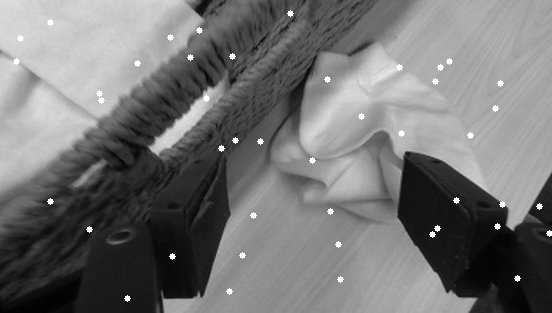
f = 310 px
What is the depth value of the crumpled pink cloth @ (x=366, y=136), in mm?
187 millimetres
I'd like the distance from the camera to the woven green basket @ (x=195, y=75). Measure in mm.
76 millimetres
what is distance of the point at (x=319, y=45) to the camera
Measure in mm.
172 millimetres
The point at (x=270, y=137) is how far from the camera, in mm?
196 millimetres
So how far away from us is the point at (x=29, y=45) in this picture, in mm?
154 millimetres
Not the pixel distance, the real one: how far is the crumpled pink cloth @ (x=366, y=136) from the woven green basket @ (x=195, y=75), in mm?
134 millimetres
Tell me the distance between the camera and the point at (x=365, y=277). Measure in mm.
188 millimetres
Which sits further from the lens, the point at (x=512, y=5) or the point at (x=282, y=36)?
the point at (x=512, y=5)
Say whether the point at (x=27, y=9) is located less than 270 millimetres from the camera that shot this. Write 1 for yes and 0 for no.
1
